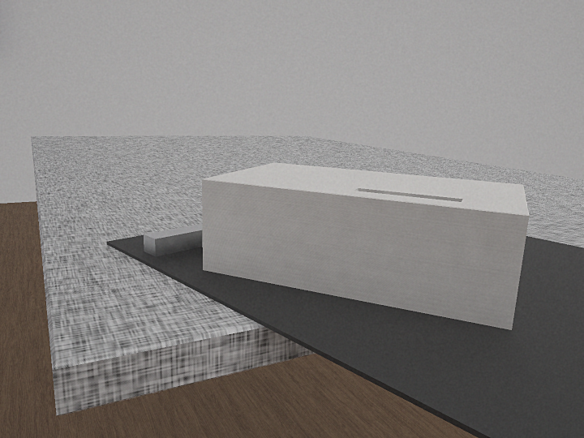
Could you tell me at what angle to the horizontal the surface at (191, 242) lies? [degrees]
90
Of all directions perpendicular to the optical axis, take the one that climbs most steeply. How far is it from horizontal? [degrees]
76
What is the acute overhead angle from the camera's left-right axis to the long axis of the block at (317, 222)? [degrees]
24
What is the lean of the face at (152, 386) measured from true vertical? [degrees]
0
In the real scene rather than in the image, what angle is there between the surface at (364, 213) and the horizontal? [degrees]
90
